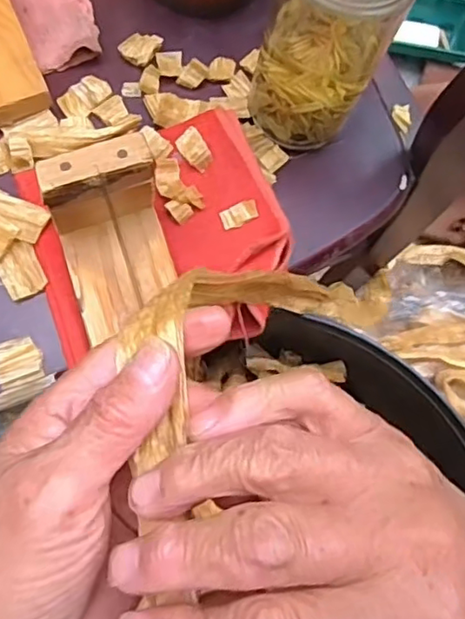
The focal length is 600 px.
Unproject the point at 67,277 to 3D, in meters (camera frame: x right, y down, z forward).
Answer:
(-0.098, -0.020, 0.352)

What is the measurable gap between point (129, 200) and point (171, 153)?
6.2 cm

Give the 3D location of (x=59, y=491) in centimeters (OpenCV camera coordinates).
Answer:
(-5.5, 5.6, 19.8)

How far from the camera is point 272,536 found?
0.178m

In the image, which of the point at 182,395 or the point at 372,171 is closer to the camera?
the point at 182,395

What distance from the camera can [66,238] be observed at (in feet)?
1.147

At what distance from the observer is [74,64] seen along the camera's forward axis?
1.322 feet

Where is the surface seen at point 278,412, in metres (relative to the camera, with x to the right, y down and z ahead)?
(0.014, 0.032, 0.206)

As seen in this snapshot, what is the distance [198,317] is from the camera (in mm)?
240

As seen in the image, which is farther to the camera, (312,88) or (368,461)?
(312,88)

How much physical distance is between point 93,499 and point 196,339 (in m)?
0.068

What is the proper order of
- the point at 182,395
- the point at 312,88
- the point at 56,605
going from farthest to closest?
1. the point at 312,88
2. the point at 182,395
3. the point at 56,605

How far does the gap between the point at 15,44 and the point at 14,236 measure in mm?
136

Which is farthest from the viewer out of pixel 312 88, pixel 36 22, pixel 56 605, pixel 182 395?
pixel 36 22

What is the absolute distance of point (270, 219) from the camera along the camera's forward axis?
378 millimetres

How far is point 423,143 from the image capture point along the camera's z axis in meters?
0.398

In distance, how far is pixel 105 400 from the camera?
0.213 m

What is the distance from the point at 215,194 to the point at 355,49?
0.124m

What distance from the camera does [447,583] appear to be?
18.0 centimetres

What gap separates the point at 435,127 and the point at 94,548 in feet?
0.999

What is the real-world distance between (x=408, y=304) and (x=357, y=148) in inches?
13.46

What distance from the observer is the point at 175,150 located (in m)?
0.381

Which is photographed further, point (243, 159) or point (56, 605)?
point (243, 159)
